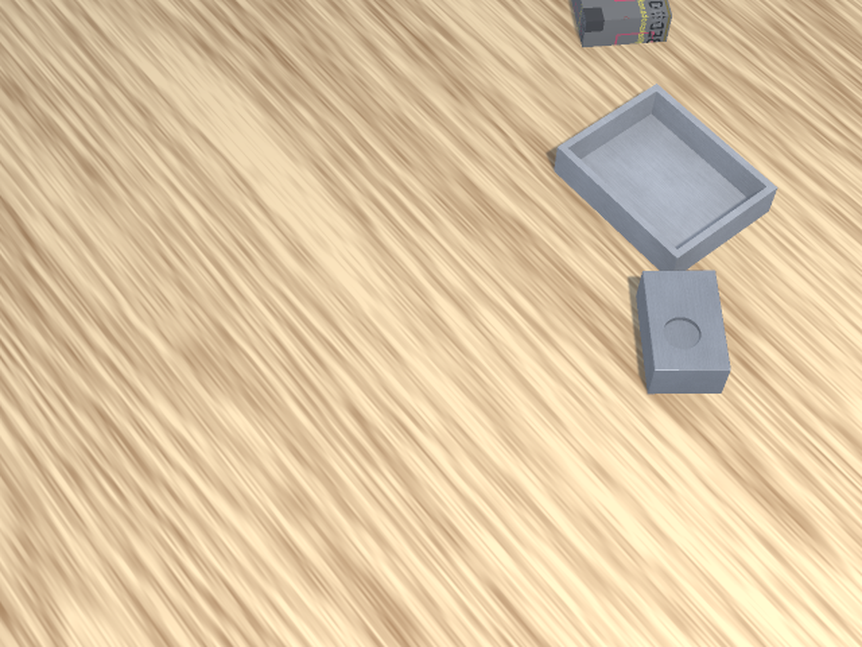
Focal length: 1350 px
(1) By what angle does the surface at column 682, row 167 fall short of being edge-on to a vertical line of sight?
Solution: About 90°
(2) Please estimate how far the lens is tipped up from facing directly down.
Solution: About 32°
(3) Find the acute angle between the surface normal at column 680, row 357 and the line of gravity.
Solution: About 0°
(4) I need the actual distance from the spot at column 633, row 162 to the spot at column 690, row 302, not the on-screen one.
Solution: About 17 cm
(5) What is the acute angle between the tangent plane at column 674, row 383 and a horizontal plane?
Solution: About 90°
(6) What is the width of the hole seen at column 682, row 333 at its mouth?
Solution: About 3 cm
